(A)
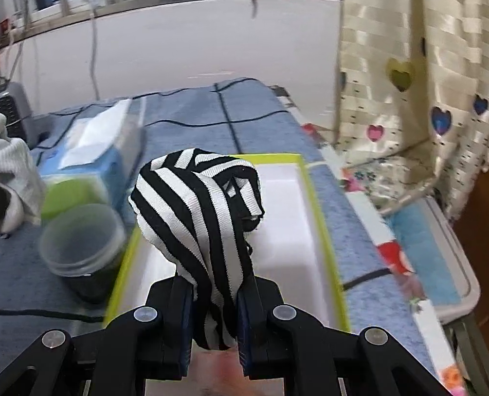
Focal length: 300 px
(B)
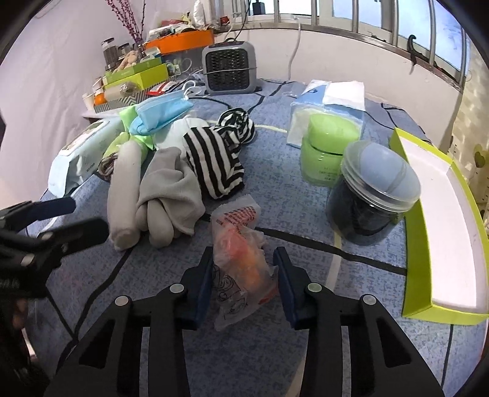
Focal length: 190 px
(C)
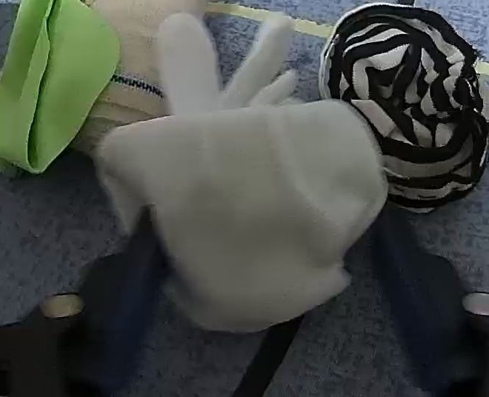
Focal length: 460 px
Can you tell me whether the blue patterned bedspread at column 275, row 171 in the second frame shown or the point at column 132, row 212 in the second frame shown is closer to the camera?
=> point at column 132, row 212 in the second frame shown
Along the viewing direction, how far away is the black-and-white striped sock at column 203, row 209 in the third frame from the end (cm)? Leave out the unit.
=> 10.4
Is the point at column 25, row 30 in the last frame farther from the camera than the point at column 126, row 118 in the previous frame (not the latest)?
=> no
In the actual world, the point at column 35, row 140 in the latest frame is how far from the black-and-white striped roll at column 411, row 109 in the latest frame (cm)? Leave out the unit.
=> 10.9
